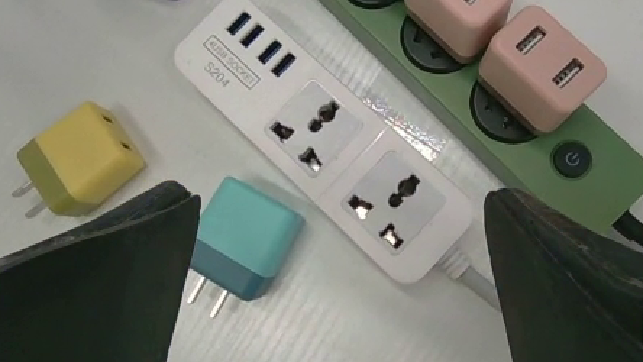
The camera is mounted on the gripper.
In this wrist-camera shot, is the white power strip to the right or the left of the yellow plug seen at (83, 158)? Format: JSON
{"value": "right"}

Is the gripper's fingertip position past the white power strip after moving 15 cm forward? Format: JSON
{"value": true}

